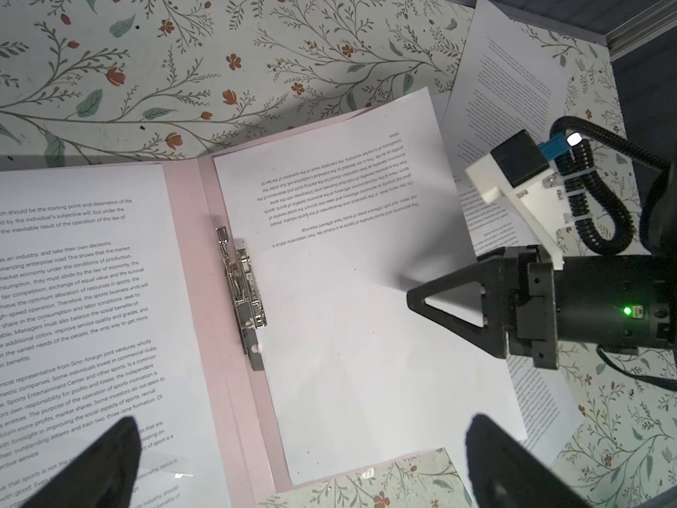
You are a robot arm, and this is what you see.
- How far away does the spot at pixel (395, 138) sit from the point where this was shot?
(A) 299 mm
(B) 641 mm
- (A) 299 mm
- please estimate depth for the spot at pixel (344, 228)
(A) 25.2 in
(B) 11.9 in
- (B) 11.9 in
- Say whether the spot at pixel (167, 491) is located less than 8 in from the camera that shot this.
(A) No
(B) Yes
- (A) No
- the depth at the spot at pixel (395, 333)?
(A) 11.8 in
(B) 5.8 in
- (A) 11.8 in
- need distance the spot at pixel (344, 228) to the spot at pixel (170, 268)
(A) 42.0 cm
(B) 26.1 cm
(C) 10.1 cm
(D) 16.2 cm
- (D) 16.2 cm
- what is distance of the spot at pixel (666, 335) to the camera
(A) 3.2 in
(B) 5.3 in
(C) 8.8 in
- (C) 8.8 in
